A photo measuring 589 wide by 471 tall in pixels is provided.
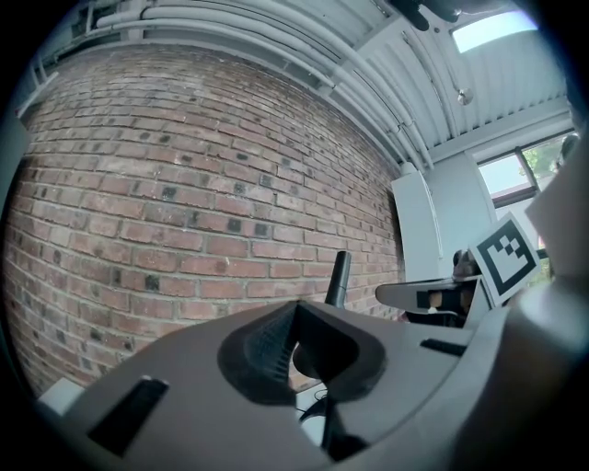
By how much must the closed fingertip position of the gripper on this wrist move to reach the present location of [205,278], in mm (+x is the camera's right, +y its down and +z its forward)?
(-237, 54, 196)

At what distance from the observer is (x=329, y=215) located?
0.589m

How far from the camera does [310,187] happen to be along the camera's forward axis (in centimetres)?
56.0

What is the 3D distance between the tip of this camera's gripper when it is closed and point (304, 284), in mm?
368

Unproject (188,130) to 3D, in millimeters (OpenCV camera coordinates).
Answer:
(-354, -346, 319)

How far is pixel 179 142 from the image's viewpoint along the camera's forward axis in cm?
30.4

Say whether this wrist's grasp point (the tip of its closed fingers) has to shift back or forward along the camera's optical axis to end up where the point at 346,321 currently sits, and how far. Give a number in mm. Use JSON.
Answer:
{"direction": "back", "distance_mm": 38}

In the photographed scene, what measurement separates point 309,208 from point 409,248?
2.855 ft

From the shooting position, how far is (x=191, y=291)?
28.1 centimetres

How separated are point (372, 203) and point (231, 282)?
0.924m

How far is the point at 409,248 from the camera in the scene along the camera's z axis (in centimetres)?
85.6

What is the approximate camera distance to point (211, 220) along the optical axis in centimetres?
33.7

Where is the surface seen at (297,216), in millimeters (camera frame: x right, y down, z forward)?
(5, -69, 497)

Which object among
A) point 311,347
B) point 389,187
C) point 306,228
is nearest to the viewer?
point 311,347

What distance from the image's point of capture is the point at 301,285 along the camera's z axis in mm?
453

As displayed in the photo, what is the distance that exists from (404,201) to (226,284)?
126.0cm

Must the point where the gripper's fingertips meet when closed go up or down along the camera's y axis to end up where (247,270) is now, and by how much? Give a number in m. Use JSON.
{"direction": "down", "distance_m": 0.045}

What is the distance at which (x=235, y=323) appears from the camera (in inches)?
2.73

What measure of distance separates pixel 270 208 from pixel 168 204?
293 millimetres

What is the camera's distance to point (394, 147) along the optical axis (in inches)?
50.07

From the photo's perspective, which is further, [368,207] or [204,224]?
[368,207]

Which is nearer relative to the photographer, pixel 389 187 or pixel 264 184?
pixel 264 184

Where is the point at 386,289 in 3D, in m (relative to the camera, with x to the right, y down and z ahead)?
(0.124, 0.074, 0.164)

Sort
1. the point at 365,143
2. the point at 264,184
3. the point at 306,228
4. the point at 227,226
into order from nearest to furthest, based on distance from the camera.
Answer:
the point at 227,226 → the point at 264,184 → the point at 306,228 → the point at 365,143

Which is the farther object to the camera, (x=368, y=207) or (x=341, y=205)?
(x=368, y=207)

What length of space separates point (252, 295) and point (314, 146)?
2.335 ft

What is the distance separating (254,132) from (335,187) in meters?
0.441
